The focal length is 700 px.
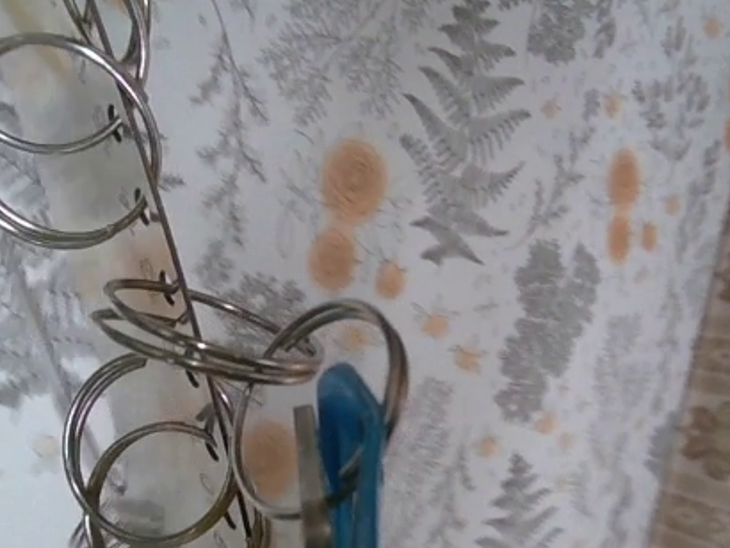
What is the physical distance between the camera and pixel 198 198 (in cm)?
30.3

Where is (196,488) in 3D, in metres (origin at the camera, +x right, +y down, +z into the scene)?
(-0.078, 0.099, 0.312)

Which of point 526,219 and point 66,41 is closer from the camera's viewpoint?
point 66,41

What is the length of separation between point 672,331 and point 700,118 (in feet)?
0.551

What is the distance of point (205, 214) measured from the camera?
0.306 m

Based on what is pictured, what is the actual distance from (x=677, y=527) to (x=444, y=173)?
411mm

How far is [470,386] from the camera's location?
1.384ft

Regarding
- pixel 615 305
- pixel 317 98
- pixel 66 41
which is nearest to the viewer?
pixel 66 41

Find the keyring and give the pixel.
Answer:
[186,347]

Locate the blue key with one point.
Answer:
(348, 472)

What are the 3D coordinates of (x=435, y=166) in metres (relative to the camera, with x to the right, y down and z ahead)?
(0.038, -0.058, 0.389)

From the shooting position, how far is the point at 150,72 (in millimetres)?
286

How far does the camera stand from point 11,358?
0.849ft

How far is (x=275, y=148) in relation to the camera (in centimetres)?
32.6

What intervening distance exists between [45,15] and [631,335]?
440mm

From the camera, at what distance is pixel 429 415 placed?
1.318ft

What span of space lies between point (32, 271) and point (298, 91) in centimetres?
14.5

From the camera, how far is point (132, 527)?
0.293 m

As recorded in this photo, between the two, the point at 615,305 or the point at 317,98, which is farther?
the point at 615,305
